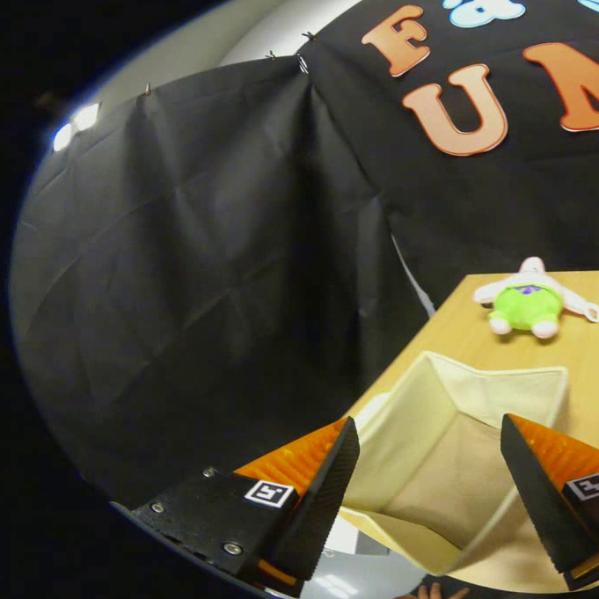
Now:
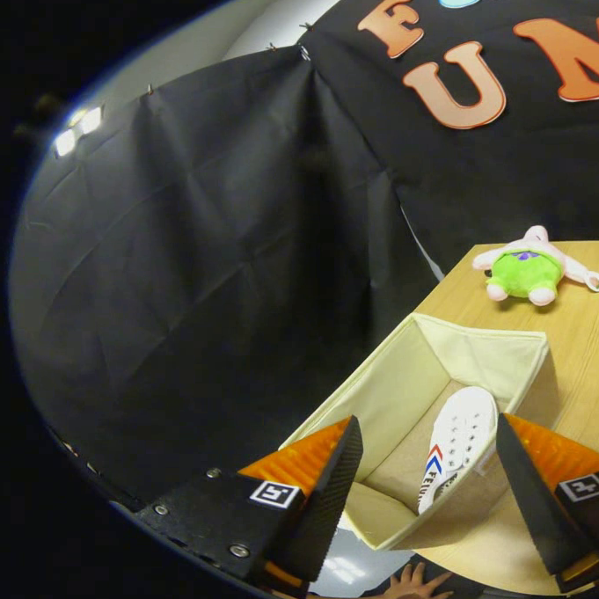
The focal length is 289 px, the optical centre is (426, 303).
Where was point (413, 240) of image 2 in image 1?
[403, 269]
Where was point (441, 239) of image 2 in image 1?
[431, 268]
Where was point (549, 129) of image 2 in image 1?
[547, 160]
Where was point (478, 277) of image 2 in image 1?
[476, 309]
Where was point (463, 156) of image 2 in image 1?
[459, 183]
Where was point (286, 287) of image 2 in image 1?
[275, 313]
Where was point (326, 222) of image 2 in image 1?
[317, 246]
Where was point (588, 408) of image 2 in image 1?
[596, 431]
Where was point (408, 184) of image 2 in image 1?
[400, 210]
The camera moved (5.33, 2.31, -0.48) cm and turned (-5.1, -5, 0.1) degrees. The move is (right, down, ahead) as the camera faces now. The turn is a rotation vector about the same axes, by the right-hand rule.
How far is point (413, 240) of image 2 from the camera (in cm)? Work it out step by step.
Same point in image 1: (403, 269)
Lens distortion: too large to triangulate
Estimated depth ≈ 112.2 cm
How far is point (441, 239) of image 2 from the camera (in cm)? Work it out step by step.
Same point in image 1: (431, 268)
Lens distortion: too large to triangulate
Estimated depth ≈ 111.6 cm
